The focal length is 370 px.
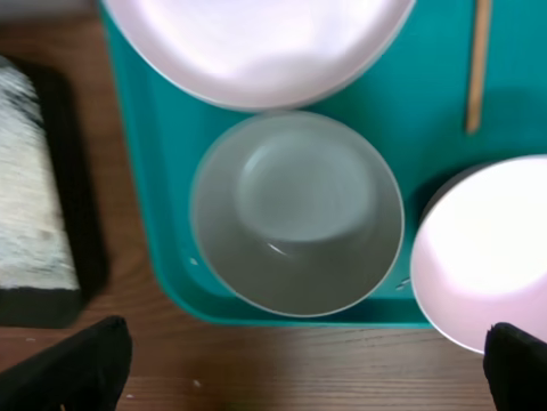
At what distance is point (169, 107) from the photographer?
0.25 metres

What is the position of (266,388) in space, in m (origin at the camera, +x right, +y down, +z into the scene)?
(-0.006, 0.154, 0.312)

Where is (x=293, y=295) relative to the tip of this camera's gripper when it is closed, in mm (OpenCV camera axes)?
(5, 23, 140)

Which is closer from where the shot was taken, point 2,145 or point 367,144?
point 367,144

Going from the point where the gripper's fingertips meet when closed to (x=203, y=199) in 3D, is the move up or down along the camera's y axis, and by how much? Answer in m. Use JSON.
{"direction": "up", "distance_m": 0.038}

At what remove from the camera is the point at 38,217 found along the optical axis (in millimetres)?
300

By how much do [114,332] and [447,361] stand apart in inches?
10.23

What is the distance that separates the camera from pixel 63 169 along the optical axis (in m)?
0.26

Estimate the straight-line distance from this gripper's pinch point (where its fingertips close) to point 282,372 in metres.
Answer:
0.23

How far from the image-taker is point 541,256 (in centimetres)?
21.2

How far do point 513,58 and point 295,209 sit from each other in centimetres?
15.7

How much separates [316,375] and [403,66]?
0.24 metres

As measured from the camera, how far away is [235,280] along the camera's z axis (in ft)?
0.77

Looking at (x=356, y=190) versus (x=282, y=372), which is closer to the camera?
(x=356, y=190)

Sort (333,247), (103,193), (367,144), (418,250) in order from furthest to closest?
1. (103,193)
2. (333,247)
3. (367,144)
4. (418,250)

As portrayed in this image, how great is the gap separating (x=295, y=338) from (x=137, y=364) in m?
0.15

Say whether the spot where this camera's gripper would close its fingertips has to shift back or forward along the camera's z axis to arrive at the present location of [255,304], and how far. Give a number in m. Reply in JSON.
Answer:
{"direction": "forward", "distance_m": 0.133}

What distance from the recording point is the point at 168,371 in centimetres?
32.8

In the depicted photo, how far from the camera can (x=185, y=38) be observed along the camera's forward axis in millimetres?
227

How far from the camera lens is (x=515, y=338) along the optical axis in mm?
78

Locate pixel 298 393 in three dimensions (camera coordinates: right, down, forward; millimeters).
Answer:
(21, 157, 307)

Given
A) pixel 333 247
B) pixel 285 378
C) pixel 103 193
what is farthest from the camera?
pixel 285 378

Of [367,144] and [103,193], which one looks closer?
[367,144]

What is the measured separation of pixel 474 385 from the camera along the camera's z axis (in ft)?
0.88

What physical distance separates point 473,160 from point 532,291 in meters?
0.09

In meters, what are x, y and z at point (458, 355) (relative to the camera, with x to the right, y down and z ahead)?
(0.139, 0.113, 0.264)

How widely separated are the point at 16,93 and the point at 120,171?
0.265 feet
